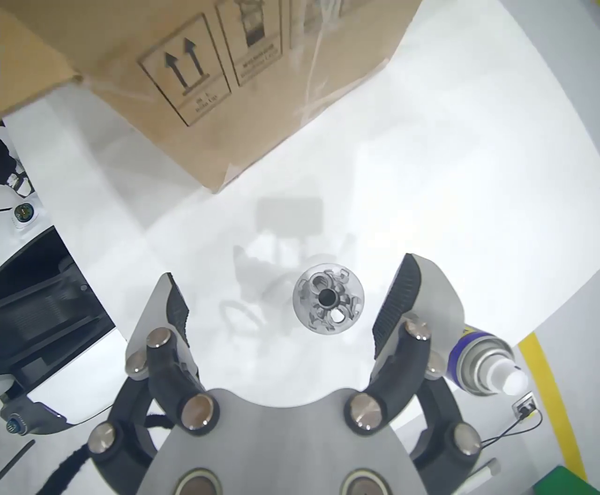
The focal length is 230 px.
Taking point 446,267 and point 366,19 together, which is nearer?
point 366,19

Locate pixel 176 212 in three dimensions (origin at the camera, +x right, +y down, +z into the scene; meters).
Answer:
(-0.124, -0.040, 0.238)

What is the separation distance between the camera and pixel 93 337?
0.532m

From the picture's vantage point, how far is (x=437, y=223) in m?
0.240

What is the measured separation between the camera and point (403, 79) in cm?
23.6

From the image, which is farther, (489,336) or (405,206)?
(405,206)

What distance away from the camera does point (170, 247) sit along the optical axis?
0.784ft

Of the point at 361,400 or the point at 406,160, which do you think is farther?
the point at 406,160

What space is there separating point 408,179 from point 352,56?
130 millimetres

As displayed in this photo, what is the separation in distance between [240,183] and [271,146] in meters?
0.050

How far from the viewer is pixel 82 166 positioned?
0.237m

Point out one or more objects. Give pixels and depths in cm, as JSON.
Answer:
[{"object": "spray can", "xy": [474, 357], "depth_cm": 14.6}]

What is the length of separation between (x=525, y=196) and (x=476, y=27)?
21.3 cm

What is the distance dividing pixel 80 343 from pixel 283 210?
2.238ft

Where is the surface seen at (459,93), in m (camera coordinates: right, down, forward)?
(0.189, -0.179, 0.236)

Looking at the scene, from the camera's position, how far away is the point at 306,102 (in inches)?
7.76

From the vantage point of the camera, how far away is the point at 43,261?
551 mm

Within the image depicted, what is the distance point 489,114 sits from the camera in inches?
9.30
